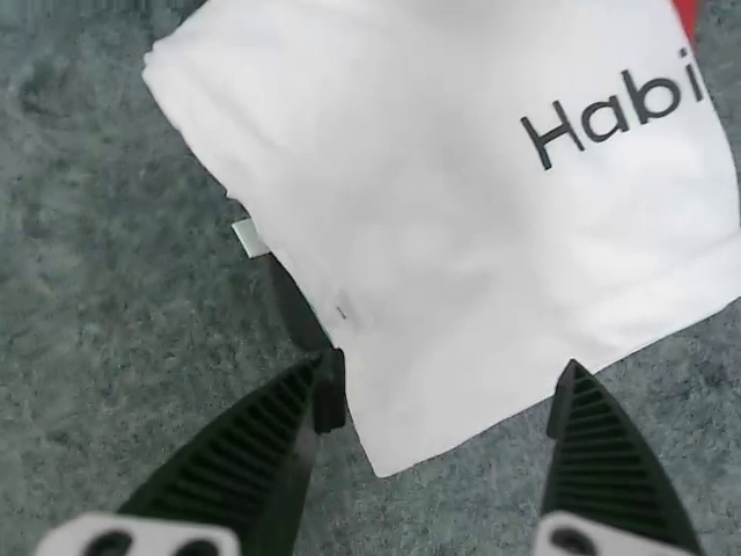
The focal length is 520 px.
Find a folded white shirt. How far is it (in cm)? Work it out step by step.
Position in the image: (463, 209)
Opposite edges: (273, 253), (687, 40)
Span in the image = √((687 − 273)² + (253 − 40)²) = 466 px
Real span ≈ 14.5 cm
Distance = focal length × real span ÷ span in the image = 520 × 14.5 ÷ 466 = 16.2 cm
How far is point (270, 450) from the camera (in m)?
0.095
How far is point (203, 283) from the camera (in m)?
0.207
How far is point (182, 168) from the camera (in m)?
0.206
